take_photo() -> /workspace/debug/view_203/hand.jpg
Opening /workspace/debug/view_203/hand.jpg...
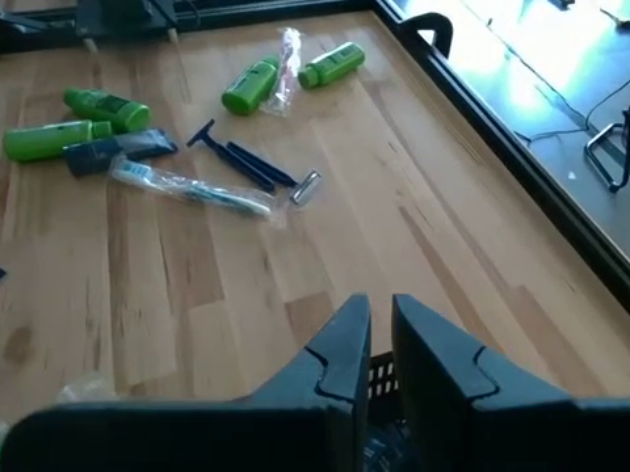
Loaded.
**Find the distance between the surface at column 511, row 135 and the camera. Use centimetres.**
approximately 45.8 cm

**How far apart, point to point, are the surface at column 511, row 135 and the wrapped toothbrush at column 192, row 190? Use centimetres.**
approximately 34.6 cm

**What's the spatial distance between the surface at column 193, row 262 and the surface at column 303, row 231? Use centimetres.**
approximately 10.1 cm

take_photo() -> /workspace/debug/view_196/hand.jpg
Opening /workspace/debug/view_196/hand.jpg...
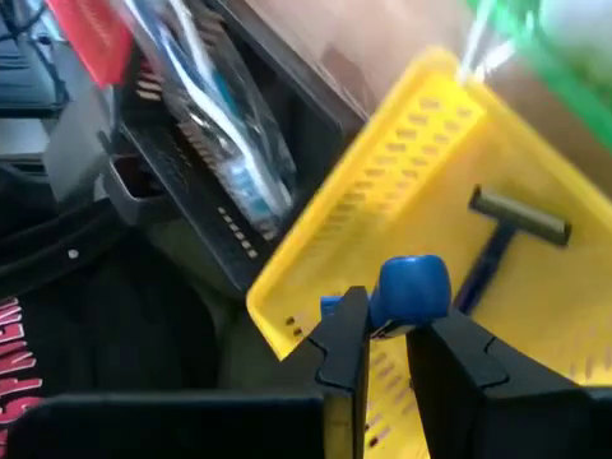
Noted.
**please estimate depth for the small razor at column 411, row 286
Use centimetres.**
approximately 7.4 cm

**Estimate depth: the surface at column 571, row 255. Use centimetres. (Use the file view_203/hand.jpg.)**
approximately 37.7 cm

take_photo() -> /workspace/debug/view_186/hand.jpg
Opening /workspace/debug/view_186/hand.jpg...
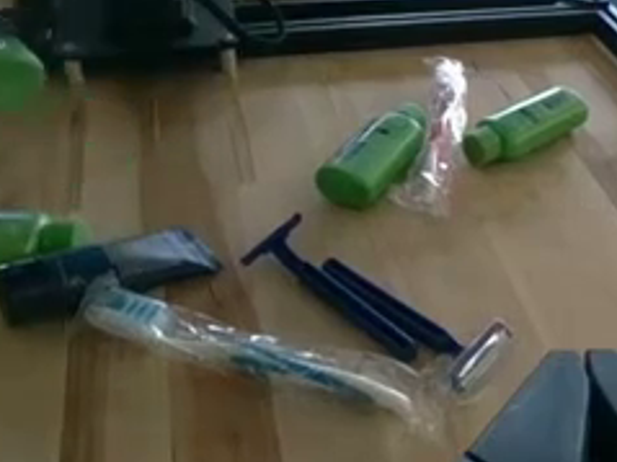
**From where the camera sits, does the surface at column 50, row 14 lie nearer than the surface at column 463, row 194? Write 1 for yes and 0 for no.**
0

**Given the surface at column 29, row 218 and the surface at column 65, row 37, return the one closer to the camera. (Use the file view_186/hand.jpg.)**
the surface at column 29, row 218

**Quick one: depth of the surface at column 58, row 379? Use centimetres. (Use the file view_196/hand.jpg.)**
approximately 43.6 cm

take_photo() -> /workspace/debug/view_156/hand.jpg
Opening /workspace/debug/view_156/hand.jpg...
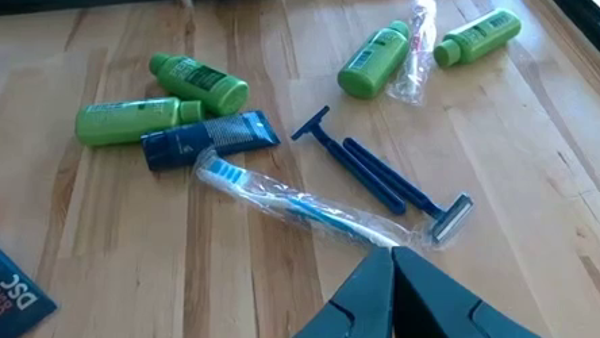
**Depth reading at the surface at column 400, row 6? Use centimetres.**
approximately 49.2 cm

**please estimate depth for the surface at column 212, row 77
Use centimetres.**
approximately 39.3 cm

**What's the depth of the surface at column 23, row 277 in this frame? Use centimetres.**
approximately 29.9 cm

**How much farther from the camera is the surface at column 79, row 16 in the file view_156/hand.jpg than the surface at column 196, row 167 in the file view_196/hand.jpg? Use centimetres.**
25.7 cm

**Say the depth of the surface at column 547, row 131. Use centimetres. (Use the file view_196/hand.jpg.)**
approximately 15.5 cm

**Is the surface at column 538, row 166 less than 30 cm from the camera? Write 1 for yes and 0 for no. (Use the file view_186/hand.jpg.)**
0

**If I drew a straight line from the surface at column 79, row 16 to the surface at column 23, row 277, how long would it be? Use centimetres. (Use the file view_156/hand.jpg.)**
approximately 33.5 cm

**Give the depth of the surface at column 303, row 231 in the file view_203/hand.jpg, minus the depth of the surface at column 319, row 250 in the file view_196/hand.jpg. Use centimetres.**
20.4 cm

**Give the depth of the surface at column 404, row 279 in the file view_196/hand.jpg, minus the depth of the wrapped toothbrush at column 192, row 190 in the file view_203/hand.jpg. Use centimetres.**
-34.1 cm

